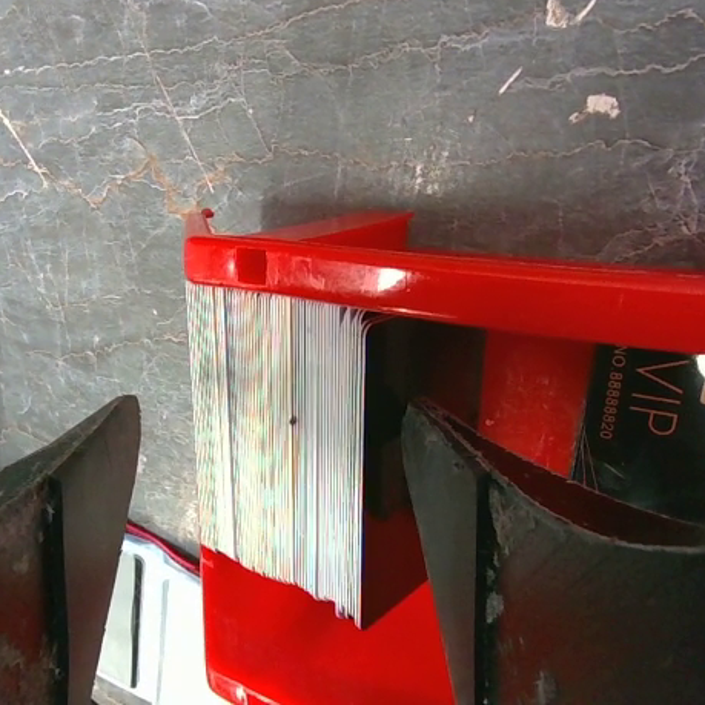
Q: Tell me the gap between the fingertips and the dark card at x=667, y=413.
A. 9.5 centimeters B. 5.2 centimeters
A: A.
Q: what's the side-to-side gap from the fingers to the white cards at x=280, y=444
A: Right 0.3 centimeters.
